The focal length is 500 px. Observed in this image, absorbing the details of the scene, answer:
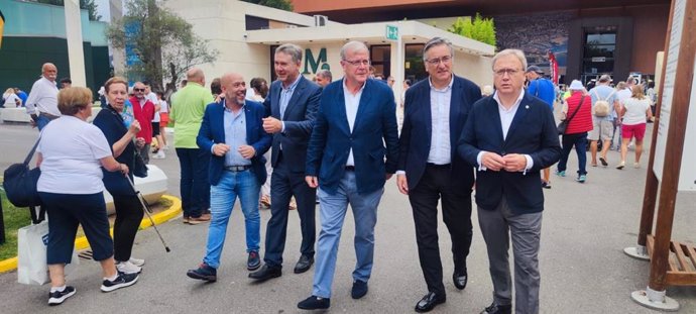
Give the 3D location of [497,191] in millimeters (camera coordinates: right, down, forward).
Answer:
(984, 225, 3277)

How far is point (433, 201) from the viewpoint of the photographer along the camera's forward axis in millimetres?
3801

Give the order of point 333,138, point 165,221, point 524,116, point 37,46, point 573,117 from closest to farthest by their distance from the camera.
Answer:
point 524,116
point 333,138
point 165,221
point 573,117
point 37,46

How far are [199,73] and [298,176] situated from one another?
309 cm

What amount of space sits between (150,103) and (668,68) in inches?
315

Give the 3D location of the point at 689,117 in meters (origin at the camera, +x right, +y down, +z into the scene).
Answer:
(2.53, -0.29, 3.70)

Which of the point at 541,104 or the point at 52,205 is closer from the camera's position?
the point at 541,104

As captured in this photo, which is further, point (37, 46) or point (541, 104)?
point (37, 46)

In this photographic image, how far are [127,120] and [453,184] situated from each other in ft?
18.5

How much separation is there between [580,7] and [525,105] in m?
52.9

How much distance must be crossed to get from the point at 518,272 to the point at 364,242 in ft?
3.89

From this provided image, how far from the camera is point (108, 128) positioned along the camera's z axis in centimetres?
424

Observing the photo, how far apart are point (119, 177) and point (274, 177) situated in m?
1.31

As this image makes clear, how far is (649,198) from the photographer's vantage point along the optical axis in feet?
15.6

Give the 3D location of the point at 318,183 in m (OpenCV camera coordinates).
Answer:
(-0.23, 0.20, 3.89)

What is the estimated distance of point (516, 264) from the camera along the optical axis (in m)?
3.28

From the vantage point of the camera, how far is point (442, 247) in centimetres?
522

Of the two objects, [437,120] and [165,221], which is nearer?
[437,120]

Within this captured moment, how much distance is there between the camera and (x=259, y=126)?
176 inches

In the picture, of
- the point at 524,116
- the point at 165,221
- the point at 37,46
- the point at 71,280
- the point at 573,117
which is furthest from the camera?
the point at 37,46

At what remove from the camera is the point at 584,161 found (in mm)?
8875

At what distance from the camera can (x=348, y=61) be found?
363 cm

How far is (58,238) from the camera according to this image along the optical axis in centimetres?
393
